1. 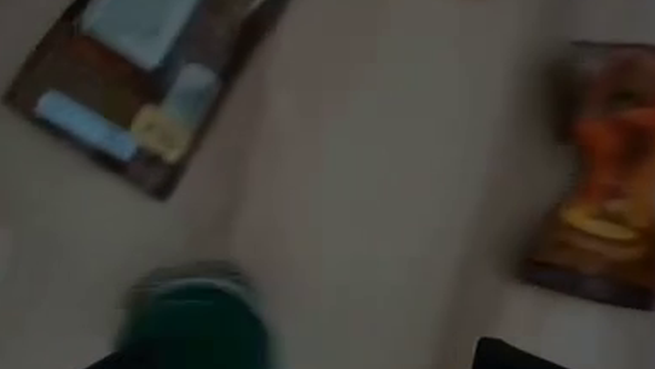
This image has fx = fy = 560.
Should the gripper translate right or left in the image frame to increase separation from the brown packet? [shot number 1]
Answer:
Right
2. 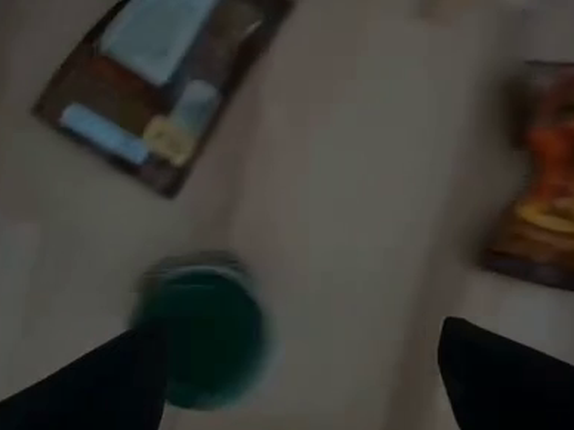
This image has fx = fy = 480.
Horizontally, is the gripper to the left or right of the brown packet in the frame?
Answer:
Right
